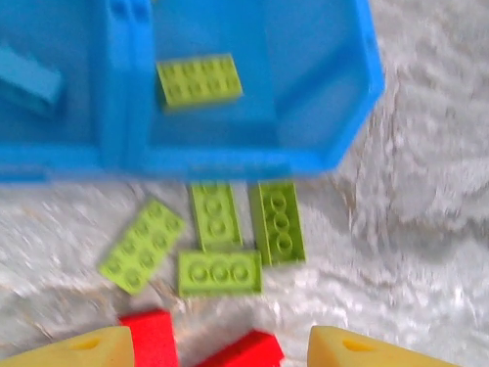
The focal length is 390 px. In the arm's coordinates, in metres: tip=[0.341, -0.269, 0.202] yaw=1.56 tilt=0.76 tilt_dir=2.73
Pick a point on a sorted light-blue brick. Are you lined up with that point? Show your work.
Sorted light-blue brick: at (5, 70)
Where the gripper would land if lowered straight down: (123, 315)
Offset right in the picture ~ -0.087 m
Offset up in the picture ~ 0.147 m
Picture right, in the arm's axes = (cos(yaw), sin(yaw)) = (cos(1.56), sin(1.56)) = (0.011, 1.000)
Picture up, in the arm's axes = (-sin(yaw), cos(yaw)) = (-1.000, 0.011)
Move = offset right * picture right + offset up * picture up = -0.087 * (0.011, 1.000) + 0.147 * (-1.000, 0.011) = (-0.148, -0.085) m
Target = tip + move = (0.341, -0.269) + (-0.148, -0.085) = (0.193, -0.354) m
Length of the move = sqrt((-0.148)**2 + (-0.085)**2) = 0.171 m
Lined up (within 0.02 m)? 0.171 >= 0.02, so no
